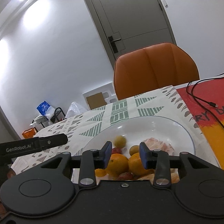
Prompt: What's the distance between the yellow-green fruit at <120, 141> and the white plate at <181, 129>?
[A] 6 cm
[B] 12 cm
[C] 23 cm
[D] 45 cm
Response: B

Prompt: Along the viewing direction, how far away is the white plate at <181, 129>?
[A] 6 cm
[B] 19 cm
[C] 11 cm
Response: B

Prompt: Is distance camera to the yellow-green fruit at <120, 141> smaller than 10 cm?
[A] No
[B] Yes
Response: A

